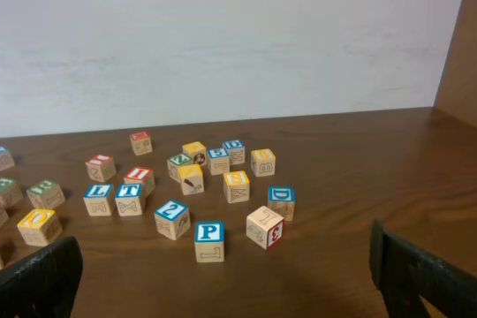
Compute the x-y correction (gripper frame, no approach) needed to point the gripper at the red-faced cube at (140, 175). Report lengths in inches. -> The in-plane displacement from the gripper axis to the red-faced cube at (140, 175) amounts to 5 inches left and 5 inches down.
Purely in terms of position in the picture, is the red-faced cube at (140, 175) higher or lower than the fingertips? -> In the picture, the red-faced cube at (140, 175) appears higher than the fingertips.
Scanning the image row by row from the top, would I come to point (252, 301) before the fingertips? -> No.
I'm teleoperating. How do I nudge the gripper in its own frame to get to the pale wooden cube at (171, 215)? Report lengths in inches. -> The gripper should go 2 inches left, 5 inches down and 8 inches forward.
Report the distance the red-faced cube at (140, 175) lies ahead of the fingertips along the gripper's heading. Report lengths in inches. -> About 11 inches, forward only.
